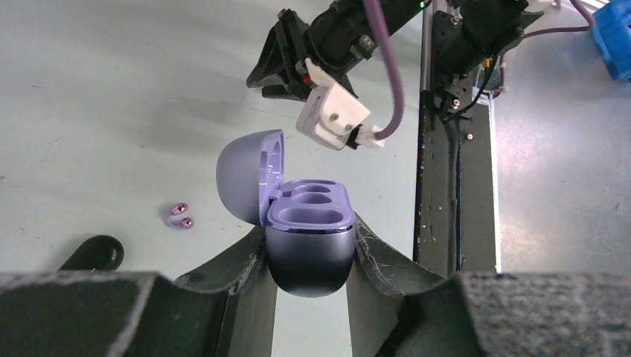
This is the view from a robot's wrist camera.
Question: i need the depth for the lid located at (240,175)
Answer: Approximately 87mm

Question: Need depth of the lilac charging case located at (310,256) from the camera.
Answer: Approximately 94mm

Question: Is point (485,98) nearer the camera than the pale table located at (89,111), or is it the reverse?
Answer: The pale table located at (89,111)

